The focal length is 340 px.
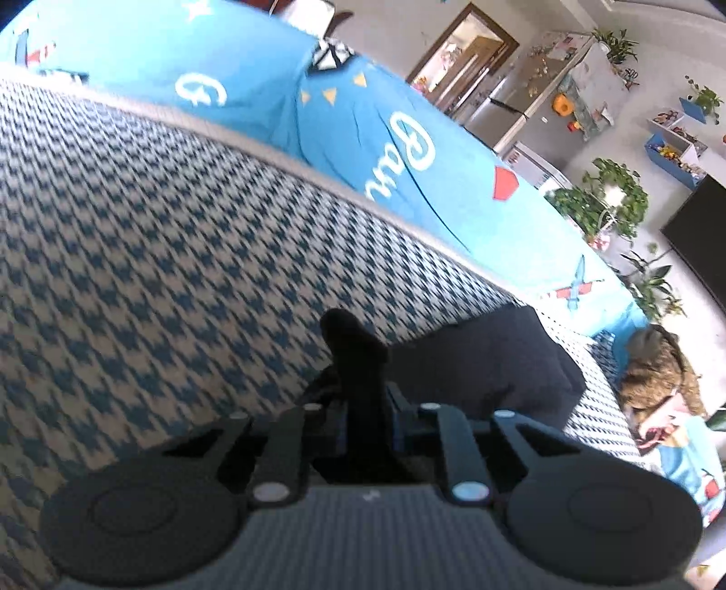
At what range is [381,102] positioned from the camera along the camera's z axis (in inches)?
15.26

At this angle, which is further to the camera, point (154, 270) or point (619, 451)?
point (619, 451)

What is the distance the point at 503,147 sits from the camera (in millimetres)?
2015

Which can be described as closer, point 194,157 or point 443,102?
point 194,157

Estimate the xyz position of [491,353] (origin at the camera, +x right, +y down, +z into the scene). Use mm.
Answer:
(129, 42, 343)

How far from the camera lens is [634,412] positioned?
55.6cm

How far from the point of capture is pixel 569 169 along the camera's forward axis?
6.744 ft

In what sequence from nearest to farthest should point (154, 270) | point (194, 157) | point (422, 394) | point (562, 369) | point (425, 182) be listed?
1. point (154, 270)
2. point (422, 394)
3. point (194, 157)
4. point (562, 369)
5. point (425, 182)

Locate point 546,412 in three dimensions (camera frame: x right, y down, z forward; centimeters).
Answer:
(20.3, 11.5, 34.2)

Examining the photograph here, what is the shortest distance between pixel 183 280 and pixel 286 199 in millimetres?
169

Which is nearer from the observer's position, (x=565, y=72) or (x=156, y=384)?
(x=156, y=384)

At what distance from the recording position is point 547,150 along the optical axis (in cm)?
200.5

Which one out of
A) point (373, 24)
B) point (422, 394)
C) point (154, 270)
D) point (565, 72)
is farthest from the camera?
point (373, 24)

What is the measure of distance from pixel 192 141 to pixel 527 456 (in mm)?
414

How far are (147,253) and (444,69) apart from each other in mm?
4821

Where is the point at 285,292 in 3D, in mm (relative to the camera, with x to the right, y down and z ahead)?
(-67, -16, 262)

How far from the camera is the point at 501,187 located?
0.489m

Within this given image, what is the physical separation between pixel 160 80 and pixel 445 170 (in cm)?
42.4

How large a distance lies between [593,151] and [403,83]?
2349 millimetres

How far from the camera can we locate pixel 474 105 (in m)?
2.424

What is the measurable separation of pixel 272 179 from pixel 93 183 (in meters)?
0.200

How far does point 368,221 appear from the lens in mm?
415

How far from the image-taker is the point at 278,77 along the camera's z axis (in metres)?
0.338
